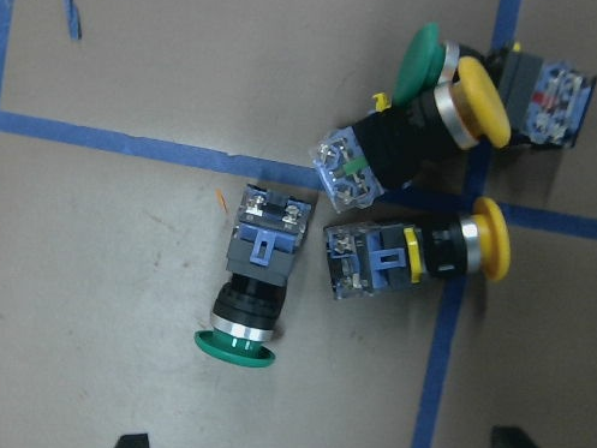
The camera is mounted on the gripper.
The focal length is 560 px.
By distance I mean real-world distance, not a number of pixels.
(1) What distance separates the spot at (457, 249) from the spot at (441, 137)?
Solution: around 0.050 m
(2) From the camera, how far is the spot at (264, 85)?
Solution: around 0.270 m
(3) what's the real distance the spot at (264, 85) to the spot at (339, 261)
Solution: around 0.093 m
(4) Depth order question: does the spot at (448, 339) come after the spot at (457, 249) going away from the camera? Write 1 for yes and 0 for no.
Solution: 1
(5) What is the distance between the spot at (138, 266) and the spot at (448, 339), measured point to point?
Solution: around 0.158 m
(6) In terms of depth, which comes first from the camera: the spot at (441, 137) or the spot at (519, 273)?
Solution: the spot at (441, 137)
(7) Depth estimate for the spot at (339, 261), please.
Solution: around 0.242 m
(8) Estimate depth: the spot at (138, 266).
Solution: around 0.274 m
